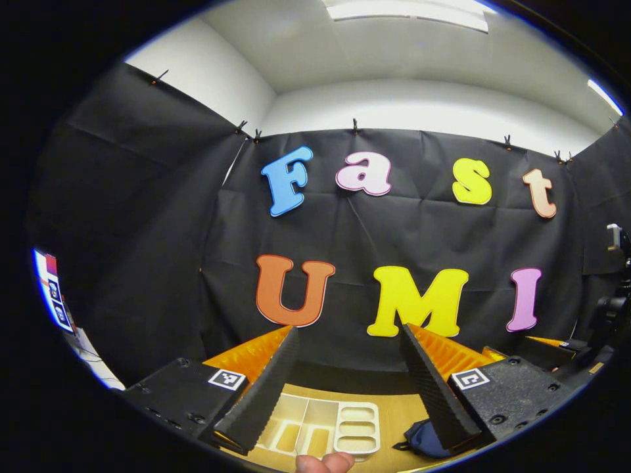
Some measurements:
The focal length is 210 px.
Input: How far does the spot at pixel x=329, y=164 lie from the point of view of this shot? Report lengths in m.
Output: 0.807
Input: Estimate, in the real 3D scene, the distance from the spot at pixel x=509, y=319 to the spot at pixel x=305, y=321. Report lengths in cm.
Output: 74.2
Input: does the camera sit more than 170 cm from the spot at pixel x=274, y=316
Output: No.
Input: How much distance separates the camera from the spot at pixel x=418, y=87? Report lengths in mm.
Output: 1057
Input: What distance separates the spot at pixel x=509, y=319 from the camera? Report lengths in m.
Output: 0.431
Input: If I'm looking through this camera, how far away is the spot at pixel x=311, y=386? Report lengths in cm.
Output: 61.0
